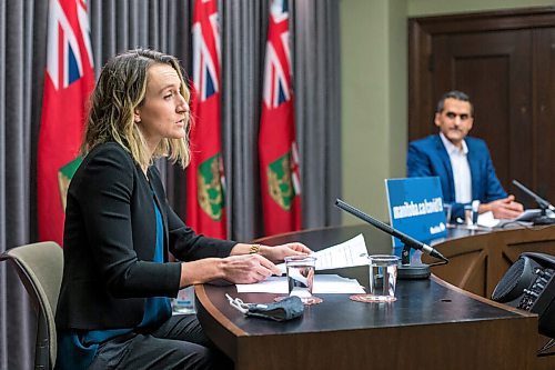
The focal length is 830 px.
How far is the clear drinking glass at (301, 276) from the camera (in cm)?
173.4
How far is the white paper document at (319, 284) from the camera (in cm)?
190.8
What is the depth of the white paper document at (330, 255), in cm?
233.8
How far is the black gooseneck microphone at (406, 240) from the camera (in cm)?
205.7
